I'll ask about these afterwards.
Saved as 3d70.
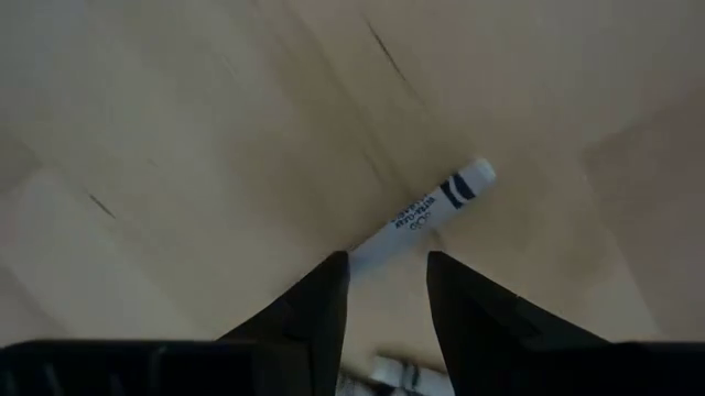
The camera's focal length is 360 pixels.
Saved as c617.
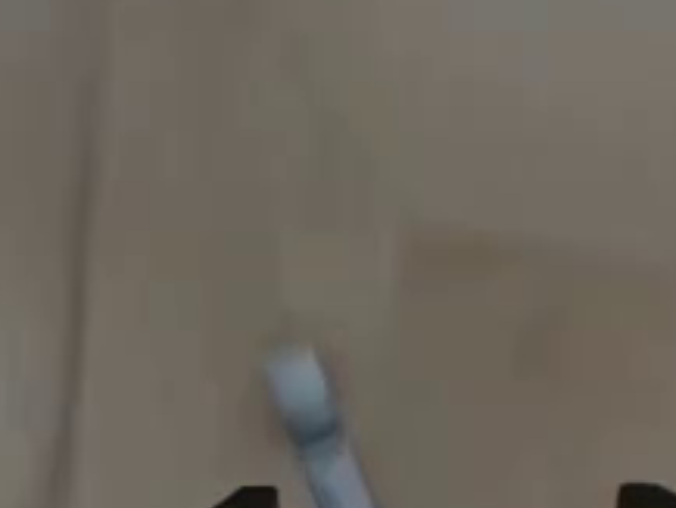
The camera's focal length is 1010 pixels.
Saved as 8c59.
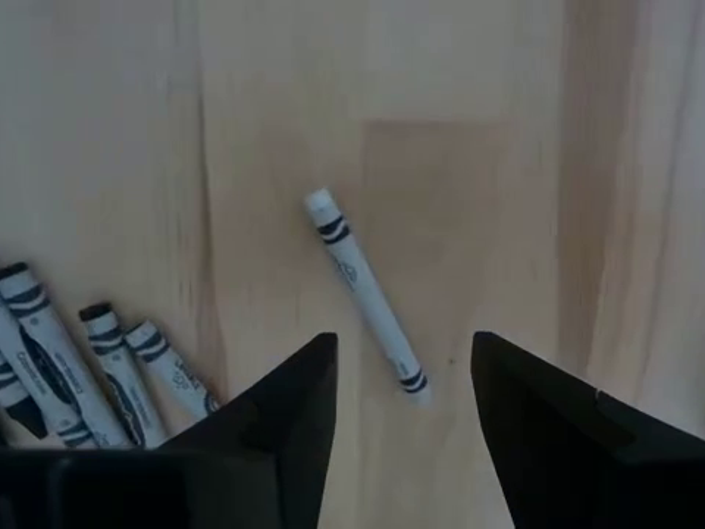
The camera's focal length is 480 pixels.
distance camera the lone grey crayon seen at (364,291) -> 6.2 inches
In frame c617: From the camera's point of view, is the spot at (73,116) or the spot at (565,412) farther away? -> the spot at (565,412)
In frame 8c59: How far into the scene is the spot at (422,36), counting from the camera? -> 5.6 inches
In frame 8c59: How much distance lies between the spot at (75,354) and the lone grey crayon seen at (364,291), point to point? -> 3.5 inches
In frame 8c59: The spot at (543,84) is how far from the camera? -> 6.1 inches
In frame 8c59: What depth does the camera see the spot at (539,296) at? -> 6.9 inches
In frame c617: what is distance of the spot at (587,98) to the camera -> 6.2 inches
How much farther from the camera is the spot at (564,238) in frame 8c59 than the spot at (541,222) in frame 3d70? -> 2.4 inches
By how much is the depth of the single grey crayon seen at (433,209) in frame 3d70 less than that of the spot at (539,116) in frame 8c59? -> 1.9 inches
